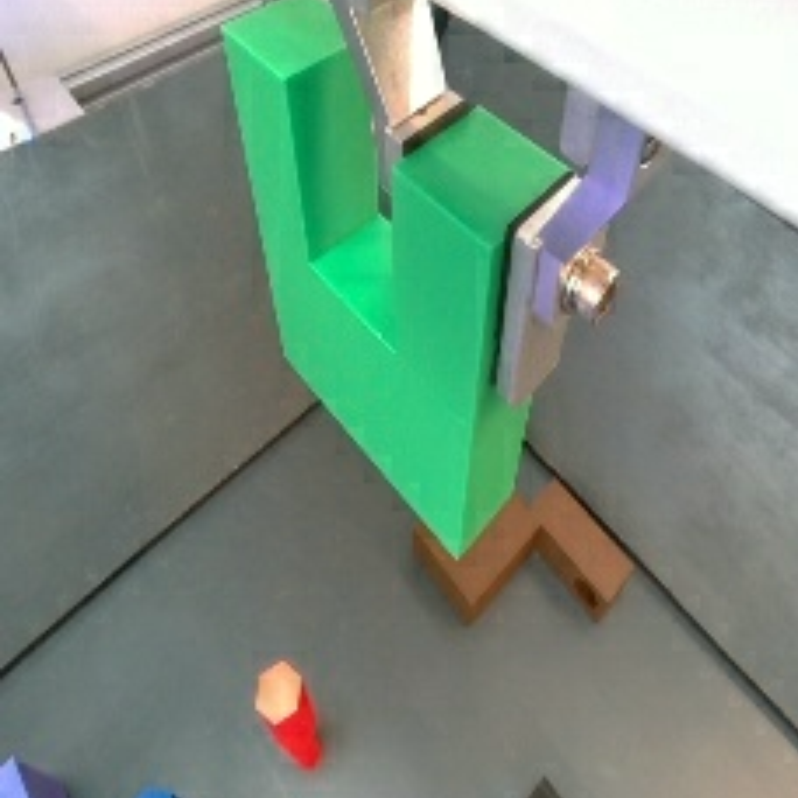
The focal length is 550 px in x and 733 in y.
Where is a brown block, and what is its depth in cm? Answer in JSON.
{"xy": [470, 582], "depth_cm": 36.7}
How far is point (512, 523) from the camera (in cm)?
39.0
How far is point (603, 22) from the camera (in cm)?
7.0
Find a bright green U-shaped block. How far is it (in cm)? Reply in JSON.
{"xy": [435, 348], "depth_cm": 15.0}
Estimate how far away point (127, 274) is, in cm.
37.3
